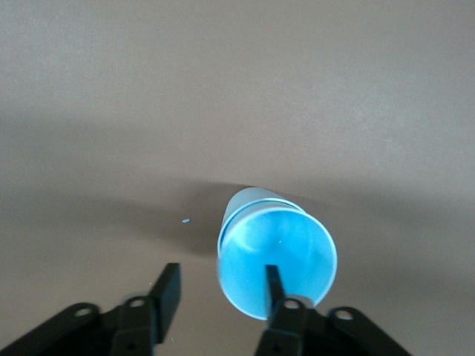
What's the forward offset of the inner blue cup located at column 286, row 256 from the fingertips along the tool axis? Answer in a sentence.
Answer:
Counting only the direction the gripper points, the inner blue cup located at column 286, row 256 is ahead of the jaw tips by 10.3 centimeters.
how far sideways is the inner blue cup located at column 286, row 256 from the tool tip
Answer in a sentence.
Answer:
With respect to the gripper tips, the lateral displacement of the inner blue cup located at column 286, row 256 is 5.3 centimeters right.
